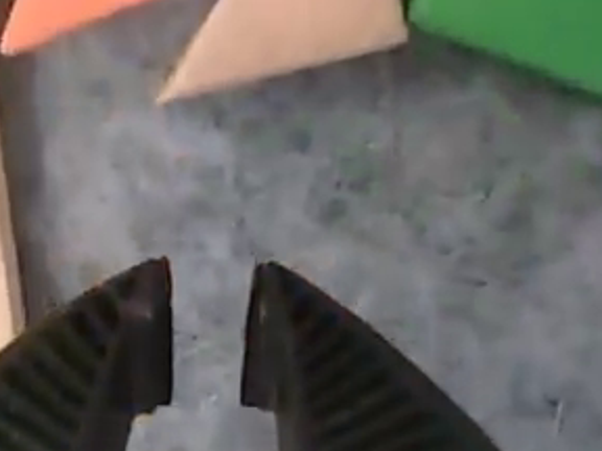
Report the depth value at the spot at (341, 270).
around 14.2cm
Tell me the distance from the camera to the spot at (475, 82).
around 13.5cm
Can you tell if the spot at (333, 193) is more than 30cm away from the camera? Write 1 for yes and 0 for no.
0
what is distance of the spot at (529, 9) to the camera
around 12.6cm
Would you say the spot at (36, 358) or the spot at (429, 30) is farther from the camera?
the spot at (429, 30)
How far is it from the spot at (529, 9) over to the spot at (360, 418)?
around 6.0cm
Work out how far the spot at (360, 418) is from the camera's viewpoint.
around 10.0cm
